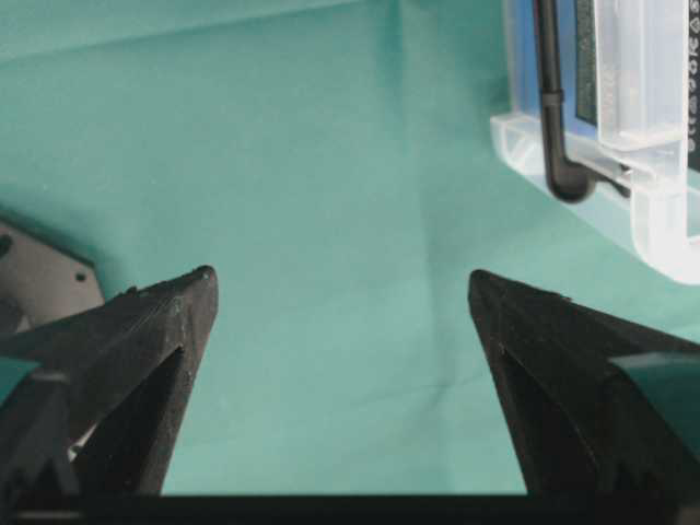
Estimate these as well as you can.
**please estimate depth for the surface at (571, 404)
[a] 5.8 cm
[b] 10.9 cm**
[b] 10.9 cm

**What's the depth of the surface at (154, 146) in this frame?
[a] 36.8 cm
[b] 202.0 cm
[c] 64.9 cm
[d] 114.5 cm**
[a] 36.8 cm

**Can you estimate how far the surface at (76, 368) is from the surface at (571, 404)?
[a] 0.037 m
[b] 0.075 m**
[b] 0.075 m

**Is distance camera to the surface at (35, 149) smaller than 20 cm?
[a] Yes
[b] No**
[b] No

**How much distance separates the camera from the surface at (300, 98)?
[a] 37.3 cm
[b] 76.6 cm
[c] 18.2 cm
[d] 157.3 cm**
[a] 37.3 cm

